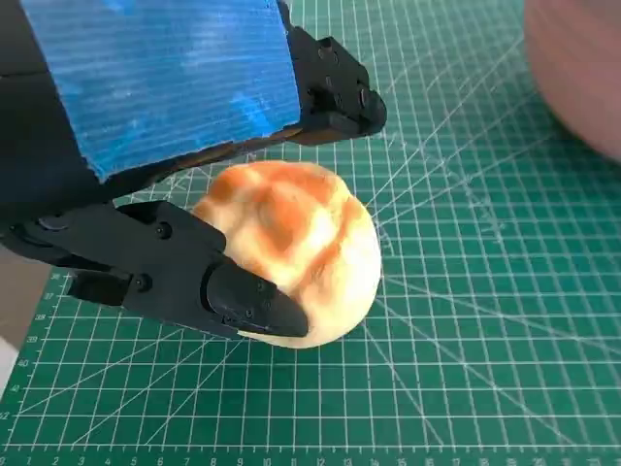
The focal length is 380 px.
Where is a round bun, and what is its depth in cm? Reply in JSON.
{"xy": [296, 249], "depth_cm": 12.5}
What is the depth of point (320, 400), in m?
0.142
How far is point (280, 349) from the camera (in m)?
0.152
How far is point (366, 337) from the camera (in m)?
0.154
